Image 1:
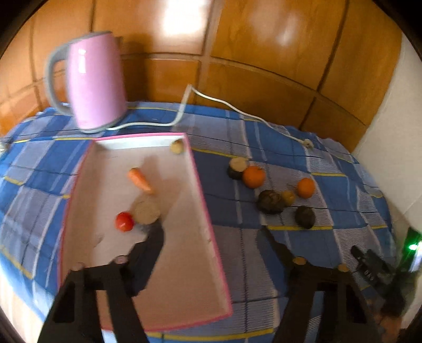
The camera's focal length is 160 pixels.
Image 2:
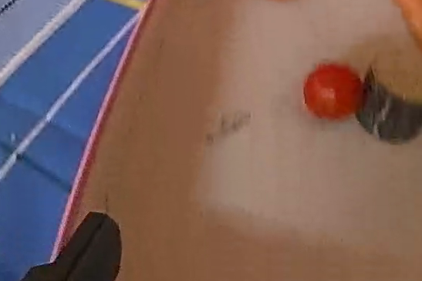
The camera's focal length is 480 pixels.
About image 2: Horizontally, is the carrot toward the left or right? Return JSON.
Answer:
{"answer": "right"}
